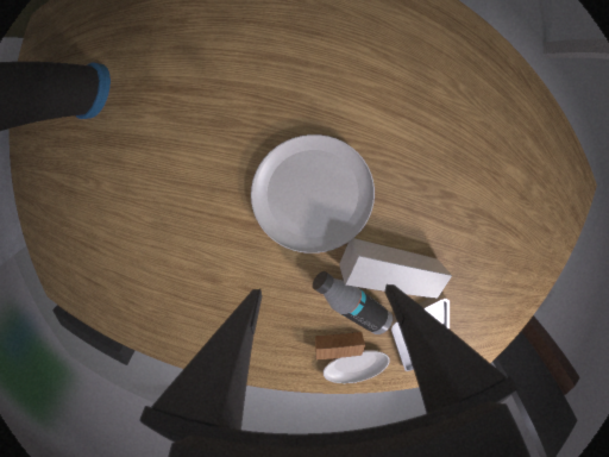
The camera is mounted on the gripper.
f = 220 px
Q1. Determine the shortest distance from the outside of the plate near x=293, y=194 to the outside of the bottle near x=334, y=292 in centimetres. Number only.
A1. 3

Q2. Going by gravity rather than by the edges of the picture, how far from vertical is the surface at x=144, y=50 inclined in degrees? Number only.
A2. 90

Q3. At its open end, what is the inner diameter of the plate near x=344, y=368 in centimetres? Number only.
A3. 15

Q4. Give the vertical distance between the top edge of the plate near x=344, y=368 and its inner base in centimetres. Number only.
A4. 2

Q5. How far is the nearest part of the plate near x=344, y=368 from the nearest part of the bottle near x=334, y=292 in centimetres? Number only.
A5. 8

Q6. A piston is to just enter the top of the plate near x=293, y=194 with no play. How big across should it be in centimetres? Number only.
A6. 15

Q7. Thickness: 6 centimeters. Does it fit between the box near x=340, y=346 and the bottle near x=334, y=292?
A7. no

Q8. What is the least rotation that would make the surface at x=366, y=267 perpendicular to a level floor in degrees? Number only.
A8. 90

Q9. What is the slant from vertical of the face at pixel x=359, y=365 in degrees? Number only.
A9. 88

